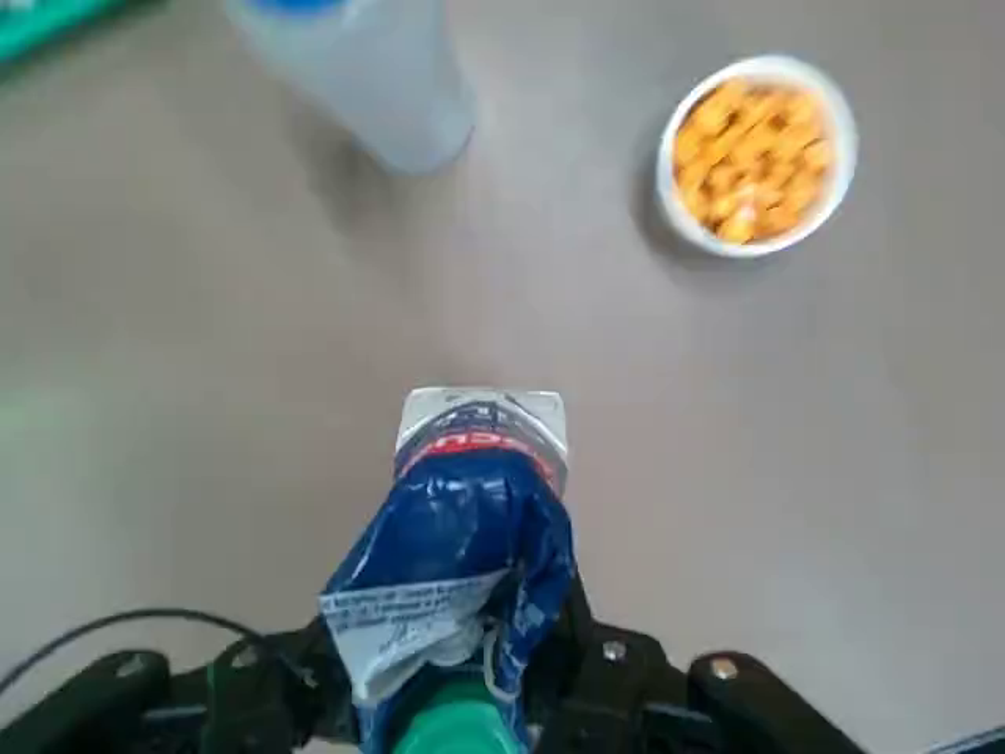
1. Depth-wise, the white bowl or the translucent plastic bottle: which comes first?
translucent plastic bottle
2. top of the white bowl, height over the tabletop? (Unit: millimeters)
69
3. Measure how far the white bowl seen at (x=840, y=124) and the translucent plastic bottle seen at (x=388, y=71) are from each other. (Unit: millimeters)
278
